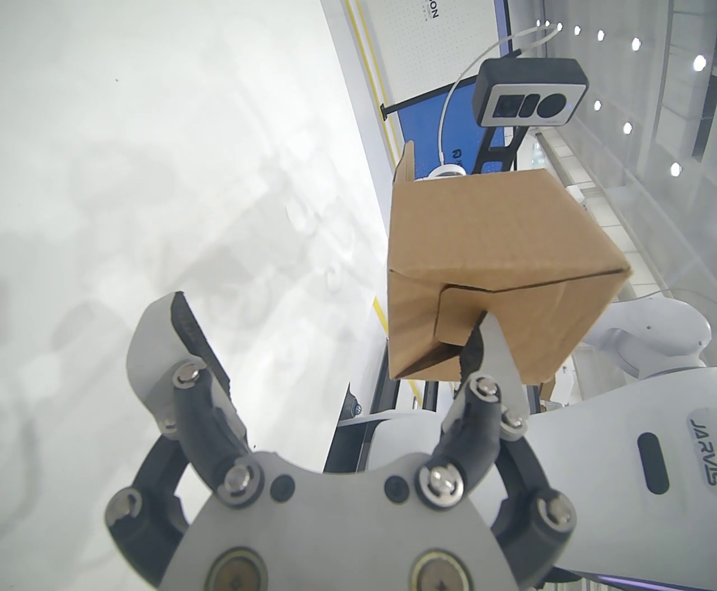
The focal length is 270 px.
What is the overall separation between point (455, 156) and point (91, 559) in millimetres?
3262

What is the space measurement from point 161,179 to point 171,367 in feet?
0.61

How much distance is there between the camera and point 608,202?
418.7cm

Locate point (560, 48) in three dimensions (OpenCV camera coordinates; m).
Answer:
(3.968, -4.595, 4.359)

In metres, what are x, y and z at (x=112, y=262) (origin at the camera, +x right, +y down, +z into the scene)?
(-0.150, -0.025, 0.167)

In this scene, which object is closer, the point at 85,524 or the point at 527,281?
the point at 527,281

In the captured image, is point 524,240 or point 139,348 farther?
point 524,240

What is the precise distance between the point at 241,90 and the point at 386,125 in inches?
118.59

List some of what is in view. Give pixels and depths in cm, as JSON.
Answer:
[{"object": "wall panel", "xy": [432, 11], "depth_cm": 196.2}]

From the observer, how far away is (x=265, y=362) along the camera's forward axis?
295 mm

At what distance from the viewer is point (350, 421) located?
2.643 ft

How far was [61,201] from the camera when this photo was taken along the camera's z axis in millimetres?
143

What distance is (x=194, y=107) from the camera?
0.22 meters

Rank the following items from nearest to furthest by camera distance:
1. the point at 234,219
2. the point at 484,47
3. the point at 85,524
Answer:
the point at 85,524
the point at 234,219
the point at 484,47

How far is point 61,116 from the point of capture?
0.459 feet

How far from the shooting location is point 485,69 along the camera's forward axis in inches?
6.68

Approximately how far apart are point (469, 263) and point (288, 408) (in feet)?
0.97

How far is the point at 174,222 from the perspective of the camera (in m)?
0.21
